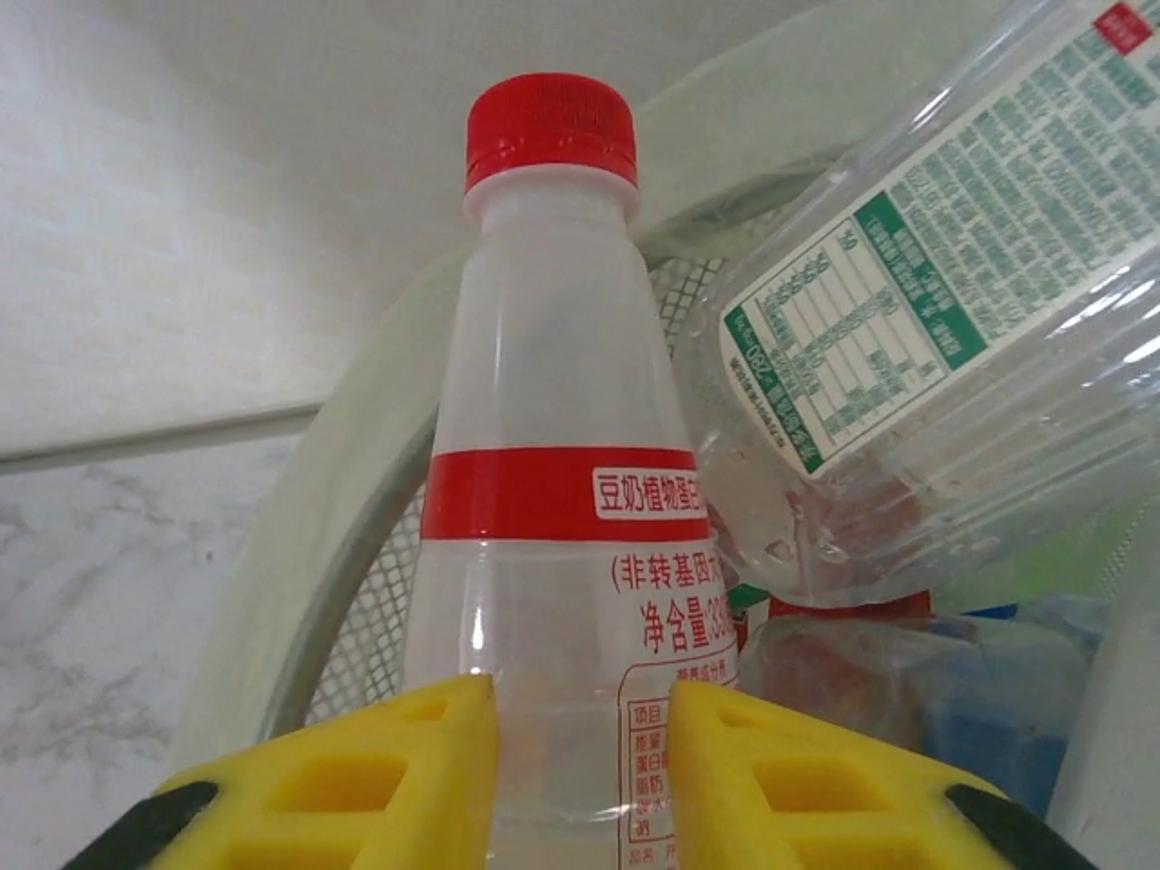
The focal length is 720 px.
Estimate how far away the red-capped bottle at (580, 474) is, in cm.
11.2
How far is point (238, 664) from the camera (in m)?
0.12
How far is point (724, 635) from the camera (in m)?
0.11
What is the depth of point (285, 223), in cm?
35.9
